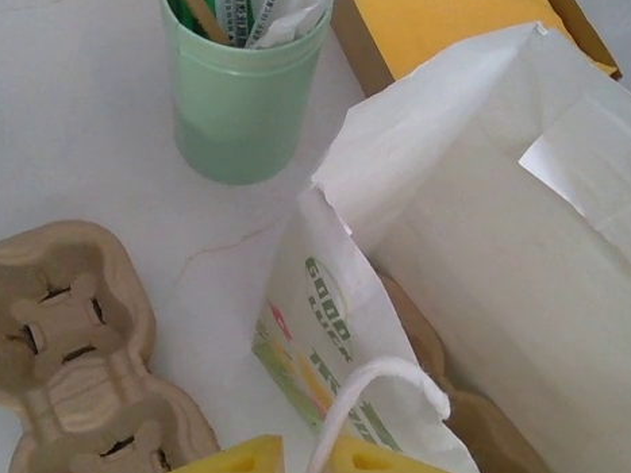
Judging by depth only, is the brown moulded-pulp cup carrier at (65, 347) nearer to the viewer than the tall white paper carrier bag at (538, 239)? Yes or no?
No

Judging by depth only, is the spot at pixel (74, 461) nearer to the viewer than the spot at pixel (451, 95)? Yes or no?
No

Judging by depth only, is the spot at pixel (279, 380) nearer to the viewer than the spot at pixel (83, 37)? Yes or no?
Yes

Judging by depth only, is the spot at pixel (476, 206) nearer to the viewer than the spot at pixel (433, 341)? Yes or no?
Yes

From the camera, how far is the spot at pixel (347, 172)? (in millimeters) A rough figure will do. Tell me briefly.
Around 211 millimetres.

